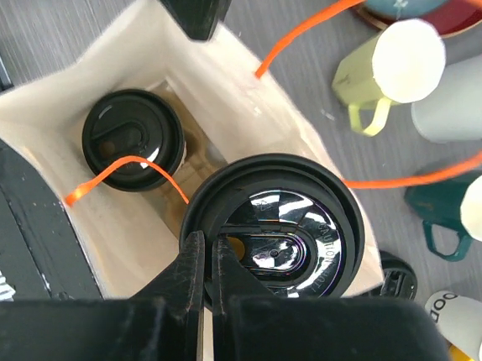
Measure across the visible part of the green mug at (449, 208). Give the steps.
Actual size ~ 9.8 cm
Edges: (442, 181), (462, 259)
Size in the image = sqrt((462 - 442)**2 + (259 - 181)**2) = 81 px
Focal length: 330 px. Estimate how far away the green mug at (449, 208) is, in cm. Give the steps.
Distance from the camera = focal length * actual size / size in the image = 330 * 9.8 / 81 = 39.9 cm
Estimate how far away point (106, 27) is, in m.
0.399
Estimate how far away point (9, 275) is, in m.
0.422
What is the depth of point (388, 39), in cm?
33.6
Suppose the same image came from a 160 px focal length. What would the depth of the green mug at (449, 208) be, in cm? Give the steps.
Distance from the camera = focal length * actual size / size in the image = 160 * 9.8 / 81 = 19.4 cm
